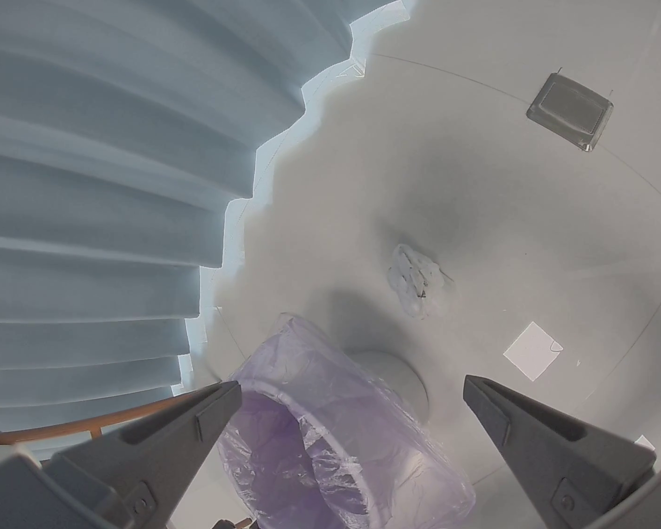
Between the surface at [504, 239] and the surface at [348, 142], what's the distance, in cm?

33.4 cm

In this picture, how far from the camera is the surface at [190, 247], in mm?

556 mm

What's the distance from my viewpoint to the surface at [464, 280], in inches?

12.6 in

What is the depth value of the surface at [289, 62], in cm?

43.3 cm

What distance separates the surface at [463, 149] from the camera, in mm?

325 mm

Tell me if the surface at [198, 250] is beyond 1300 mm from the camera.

No

